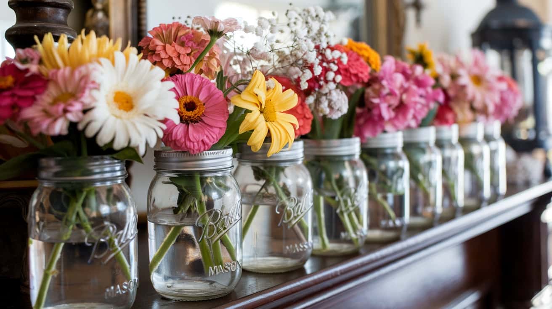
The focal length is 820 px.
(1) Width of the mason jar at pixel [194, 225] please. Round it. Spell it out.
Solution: three inches
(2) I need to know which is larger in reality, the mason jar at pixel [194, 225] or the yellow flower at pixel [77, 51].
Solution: the mason jar
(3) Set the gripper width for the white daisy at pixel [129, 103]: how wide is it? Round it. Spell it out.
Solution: three inches
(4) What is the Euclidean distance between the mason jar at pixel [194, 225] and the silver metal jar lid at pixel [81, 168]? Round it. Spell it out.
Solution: five inches
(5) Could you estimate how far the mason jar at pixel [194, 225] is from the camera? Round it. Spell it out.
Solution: twenty-nine inches
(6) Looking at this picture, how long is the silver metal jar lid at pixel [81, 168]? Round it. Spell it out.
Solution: three inches
